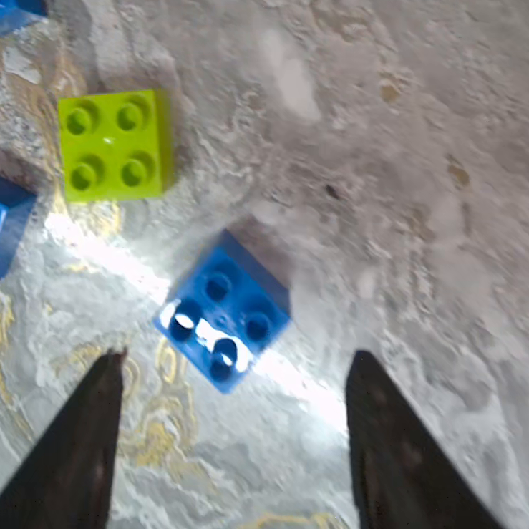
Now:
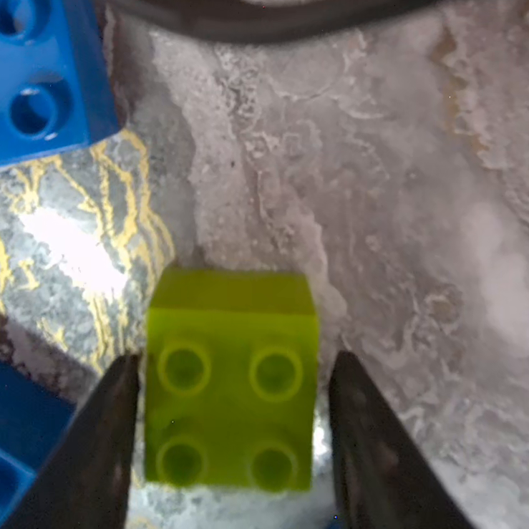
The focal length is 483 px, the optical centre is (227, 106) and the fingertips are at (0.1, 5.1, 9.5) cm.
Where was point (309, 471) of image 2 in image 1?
[154, 175]
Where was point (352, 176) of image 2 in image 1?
[188, 24]
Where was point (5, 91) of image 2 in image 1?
out of view
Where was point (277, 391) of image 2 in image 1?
[130, 128]
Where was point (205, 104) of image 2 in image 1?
out of view
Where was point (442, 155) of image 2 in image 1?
[241, 3]
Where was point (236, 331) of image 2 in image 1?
[107, 100]
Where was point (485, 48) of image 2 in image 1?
out of view
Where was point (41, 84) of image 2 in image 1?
out of view
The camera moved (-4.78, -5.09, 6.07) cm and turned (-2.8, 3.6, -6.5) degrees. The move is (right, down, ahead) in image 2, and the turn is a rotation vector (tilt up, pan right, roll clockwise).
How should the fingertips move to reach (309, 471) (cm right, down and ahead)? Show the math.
Match in image 1: (154, 175)
Lens distortion: small
With the camera's turn undone = (154, 175) rotated by (2.8, -3.6, 6.5) degrees = (117, 141)
Disparity in y = 141 − 471 = -330 px
Pixels from centre = 141 − 106 = 35 px
Depth = (focal length × move down − pixels from centre × move ahead) ÷ disparity = (483 × (-5.09) − 35 × 6.07) ÷ (-330) = (-2458.47 − 212.45) ÷ (-330) = -2670.92 ÷ (-330) = 8.1 cm
Right of the camera ≈ 1.4 cm
Down from the camera ≈ 5.7 cm
Offset = (right, down, depth) − fingertips = (1.4, 5.7, 8.1) − (0.1, 5.1, 9.5) = (1.3, 0.6, -1.4) cm
Between the fingers? yes
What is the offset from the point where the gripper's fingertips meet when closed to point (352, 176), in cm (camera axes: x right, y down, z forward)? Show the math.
Match in image 1: (188, 24)
Lens distortion: small
With the camera's turn undone = (188, 24) rotated by (2.8, -3.6, 6.5) degrees = (168, -7)
Disparity in x = 168 − 352 = -184 px
Pixels from centre = 168 − 227 = -59 px
Depth = (focal length × move right − pixels from centre × move ahead) ÷ disparity = (483 × (-4.78) − (-59) × 6.07) ÷ (-184) = (-2308.74 − (-358.13)) ÷ (-184) = -1950.61 ÷ (-184) = 10.6 cm
Right of the camera = (x − centre x) × depth ÷ focal length = (352 − 227) × 10.6 ÷ 483 = 2.7 cm
Down from the camera = (y − centre y) × depth ÷ focal length = (176 − 106) × 10.6 ÷ 483 = 1.5 cm
Offset = (right, down, depth) − fingertips = (2.7, 1.5, 10.6) − (0.1, 5.1, 9.5) = (2.6, -3.6, 1.1) cm
Between the fingers? no
